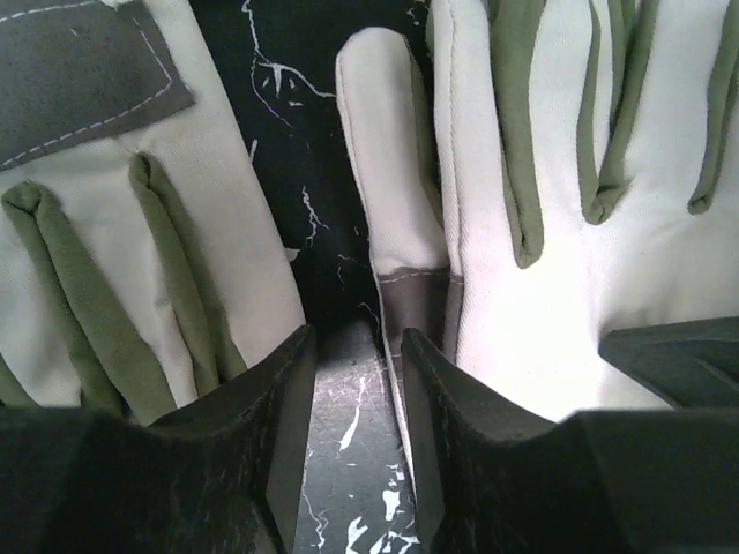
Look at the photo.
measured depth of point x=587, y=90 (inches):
6
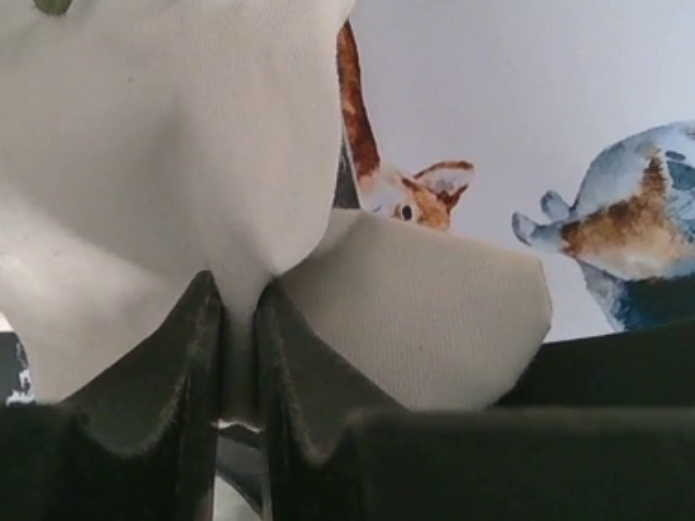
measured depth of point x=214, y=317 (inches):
5
